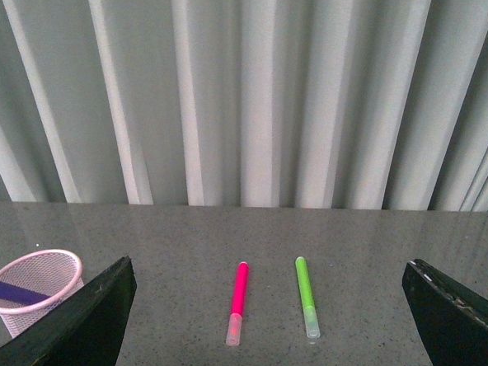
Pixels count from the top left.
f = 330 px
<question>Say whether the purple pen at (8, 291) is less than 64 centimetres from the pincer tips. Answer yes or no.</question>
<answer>Yes.</answer>
